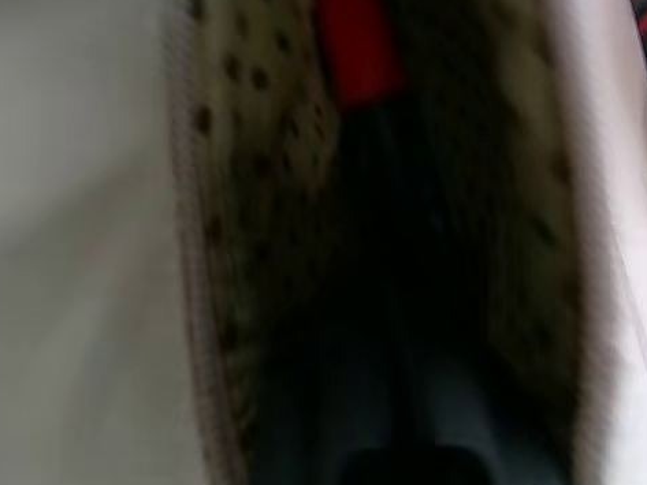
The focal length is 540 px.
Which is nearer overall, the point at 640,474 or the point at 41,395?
the point at 41,395

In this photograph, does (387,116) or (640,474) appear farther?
(640,474)

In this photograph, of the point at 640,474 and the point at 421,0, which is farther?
the point at 640,474

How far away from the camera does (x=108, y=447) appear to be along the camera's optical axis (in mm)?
105

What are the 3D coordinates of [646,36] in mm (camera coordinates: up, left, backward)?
(165, -257, -417)

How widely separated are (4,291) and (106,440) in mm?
34

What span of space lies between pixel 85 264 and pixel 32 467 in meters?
0.039

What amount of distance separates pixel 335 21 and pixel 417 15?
0.63 inches

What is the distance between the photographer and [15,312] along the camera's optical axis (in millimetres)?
103

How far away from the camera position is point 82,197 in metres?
0.116

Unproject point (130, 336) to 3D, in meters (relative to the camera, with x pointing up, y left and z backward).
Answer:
(-0.020, 0.040, -0.113)

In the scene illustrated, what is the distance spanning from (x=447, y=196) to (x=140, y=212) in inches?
2.66

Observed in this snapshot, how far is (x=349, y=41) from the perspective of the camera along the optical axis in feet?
0.345

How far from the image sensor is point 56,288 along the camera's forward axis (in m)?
0.108

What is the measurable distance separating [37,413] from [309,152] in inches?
2.76

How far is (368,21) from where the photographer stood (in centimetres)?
10.4

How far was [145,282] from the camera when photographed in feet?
0.387

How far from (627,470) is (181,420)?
7.38 inches

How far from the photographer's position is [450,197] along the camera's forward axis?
102 mm

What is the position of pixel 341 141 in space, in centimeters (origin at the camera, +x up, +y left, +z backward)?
(2.1, -0.4, -11.0)

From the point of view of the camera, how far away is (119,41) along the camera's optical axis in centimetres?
13.3
